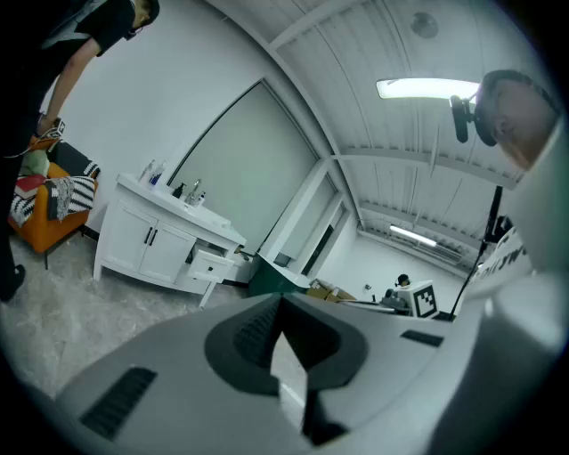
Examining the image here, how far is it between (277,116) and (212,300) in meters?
2.447

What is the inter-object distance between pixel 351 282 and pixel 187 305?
4.339m

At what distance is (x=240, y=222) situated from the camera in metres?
1.793

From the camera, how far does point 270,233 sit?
7.218ft

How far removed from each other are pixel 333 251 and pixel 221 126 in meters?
3.521

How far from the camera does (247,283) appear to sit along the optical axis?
1936 millimetres

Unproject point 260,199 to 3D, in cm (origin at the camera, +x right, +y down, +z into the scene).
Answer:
(-34.0, -40.5, 185.9)

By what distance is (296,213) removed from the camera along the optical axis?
7.083 feet

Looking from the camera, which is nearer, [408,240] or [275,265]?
[275,265]

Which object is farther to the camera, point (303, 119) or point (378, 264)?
point (378, 264)

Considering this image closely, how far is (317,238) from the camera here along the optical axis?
9.276 ft

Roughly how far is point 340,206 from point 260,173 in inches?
97.70

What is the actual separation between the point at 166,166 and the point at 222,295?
1492 mm

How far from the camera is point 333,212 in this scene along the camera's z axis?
286.0 centimetres

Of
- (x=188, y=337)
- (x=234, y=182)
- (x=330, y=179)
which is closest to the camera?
(x=188, y=337)

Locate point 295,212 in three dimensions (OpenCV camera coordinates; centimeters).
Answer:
(17.1, -24.3, 212.8)

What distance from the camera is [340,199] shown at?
9.519 feet

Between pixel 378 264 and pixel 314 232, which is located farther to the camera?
pixel 378 264

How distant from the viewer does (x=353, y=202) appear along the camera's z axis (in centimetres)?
334.6

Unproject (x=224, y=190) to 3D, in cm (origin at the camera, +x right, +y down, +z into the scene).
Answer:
(-71.7, -45.1, 150.5)

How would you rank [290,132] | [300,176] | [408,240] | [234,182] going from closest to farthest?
[234,182]
[290,132]
[300,176]
[408,240]

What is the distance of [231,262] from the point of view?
0.951 metres

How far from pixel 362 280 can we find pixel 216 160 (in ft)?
15.422
